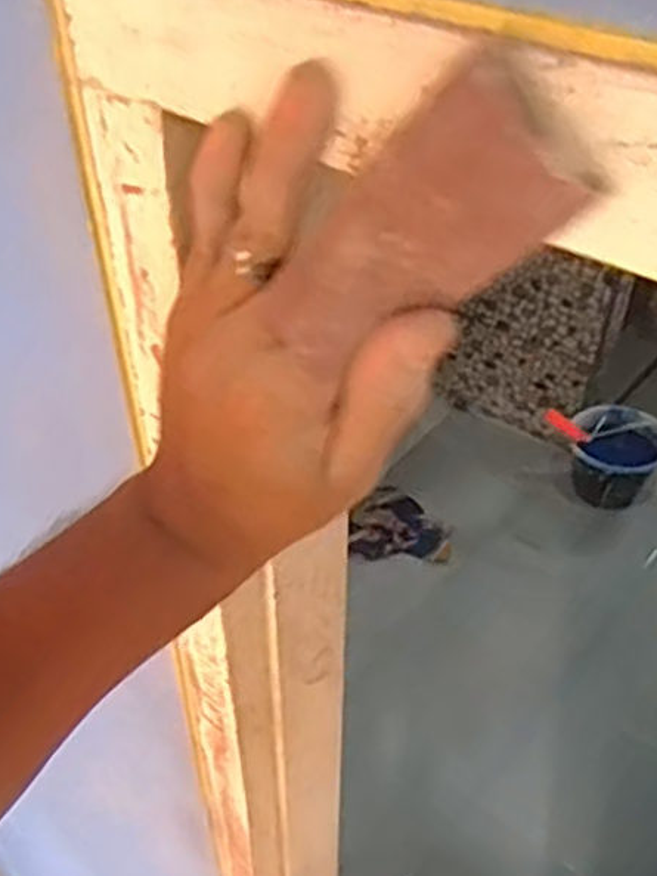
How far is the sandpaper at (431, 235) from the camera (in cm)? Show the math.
Edge pixels: (280, 350), (541, 97)
Actual size ~ 9.5 cm
Apparent size = sqrt((541 - 280)**2 + (350 - 97)**2) = 363 px
Focal length ~ 930 px
Distance from the camera = focal length * actual size / apparent size = 930 * 9.5 / 363 = 24.3 cm
